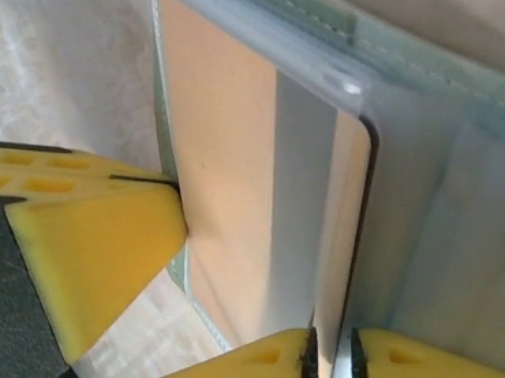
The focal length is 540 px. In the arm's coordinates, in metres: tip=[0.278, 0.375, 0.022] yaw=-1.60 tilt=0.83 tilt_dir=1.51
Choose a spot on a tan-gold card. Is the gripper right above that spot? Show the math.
Tan-gold card: at (232, 173)
Where the gripper would land: (341, 351)
Offset right in the picture ≈ -0.032 m
Offset up in the picture ≈ 0.023 m
Picture right, in the arm's axes = (cos(yaw), sin(yaw)) = (cos(-1.60), sin(-1.60)) = (-0.029, -1.000)
Picture up, in the arm's axes = (-sin(yaw), cos(yaw)) = (1.000, -0.029)
Move = offset right * picture right + offset up * picture up = -0.032 * (-0.029, -1.000) + 0.023 * (1.000, -0.029) = (0.024, 0.031) m
Goal = tip + move = (0.278, 0.375) + (0.024, 0.031) = (0.302, 0.406) m
Distance to move = sqrt(0.024^2 + 0.031^2) = 0.039 m
Lined up (within 0.02 m)? 0.039 >= 0.02, so no
